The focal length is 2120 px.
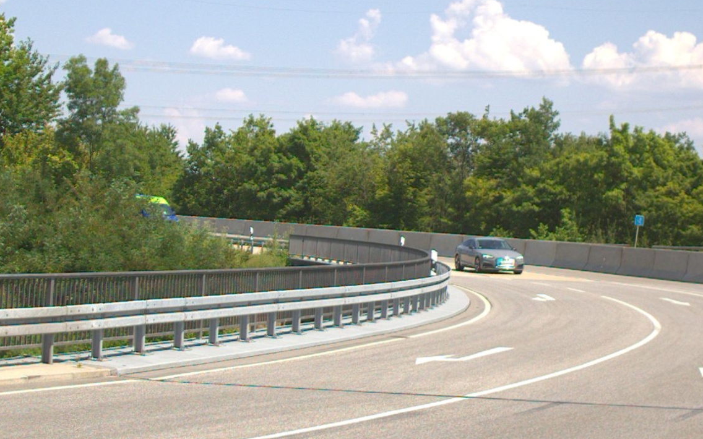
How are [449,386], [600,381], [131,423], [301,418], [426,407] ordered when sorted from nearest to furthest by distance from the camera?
[131,423], [301,418], [426,407], [449,386], [600,381]

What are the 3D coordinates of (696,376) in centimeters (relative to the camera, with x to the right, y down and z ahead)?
(450, 203, 2787)

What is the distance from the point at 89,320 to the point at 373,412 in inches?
205

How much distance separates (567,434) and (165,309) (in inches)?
354

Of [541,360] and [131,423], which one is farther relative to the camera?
[541,360]

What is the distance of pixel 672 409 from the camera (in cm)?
2237

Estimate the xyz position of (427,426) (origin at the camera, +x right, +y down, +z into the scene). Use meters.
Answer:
(0.70, 1.89, 19.49)

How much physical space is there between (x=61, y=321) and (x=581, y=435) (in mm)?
7520

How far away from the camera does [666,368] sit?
29.1m

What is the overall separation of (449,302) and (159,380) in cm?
2282

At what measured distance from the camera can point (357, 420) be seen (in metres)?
20.0

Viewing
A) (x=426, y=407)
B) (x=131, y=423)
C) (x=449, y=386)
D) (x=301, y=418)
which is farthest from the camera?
(x=449, y=386)

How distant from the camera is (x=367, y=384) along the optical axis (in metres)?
24.6

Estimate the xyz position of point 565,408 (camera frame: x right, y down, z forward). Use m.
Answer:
(2.23, 1.96, 22.17)

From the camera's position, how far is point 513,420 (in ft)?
67.0

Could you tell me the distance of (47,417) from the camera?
1916 cm

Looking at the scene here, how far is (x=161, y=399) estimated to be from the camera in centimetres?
2136

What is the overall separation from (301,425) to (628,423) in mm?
3421

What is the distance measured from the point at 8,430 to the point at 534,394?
7.94m

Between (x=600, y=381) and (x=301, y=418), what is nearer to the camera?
(x=301, y=418)

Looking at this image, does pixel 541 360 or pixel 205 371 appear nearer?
pixel 205 371

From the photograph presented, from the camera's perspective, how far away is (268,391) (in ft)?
76.1

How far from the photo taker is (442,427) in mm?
19533
